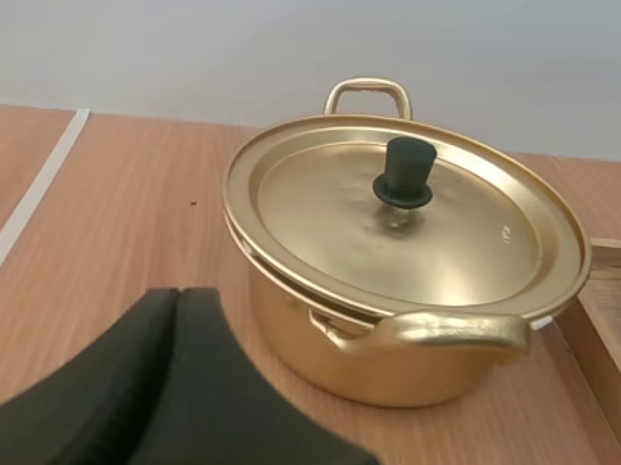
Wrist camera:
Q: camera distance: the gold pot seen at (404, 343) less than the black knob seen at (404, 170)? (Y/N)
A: Y
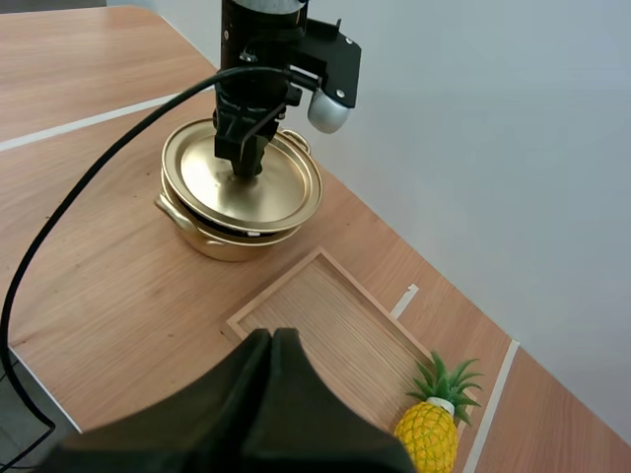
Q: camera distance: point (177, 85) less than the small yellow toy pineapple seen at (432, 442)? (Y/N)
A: N
